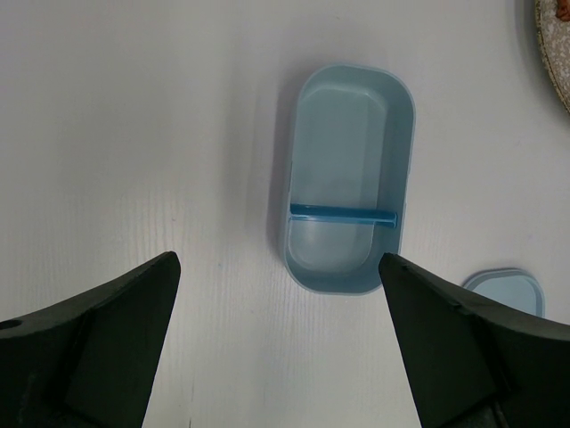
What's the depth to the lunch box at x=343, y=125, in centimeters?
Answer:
Close to 31.9 centimeters.
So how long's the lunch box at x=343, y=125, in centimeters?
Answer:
Approximately 19.2 centimeters.
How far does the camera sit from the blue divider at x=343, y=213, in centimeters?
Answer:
It's 31.8 centimeters away.
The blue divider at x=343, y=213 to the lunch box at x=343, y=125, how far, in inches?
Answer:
The distance is about 3.2 inches.
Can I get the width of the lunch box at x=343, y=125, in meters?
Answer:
I'd put it at 0.103 meters.
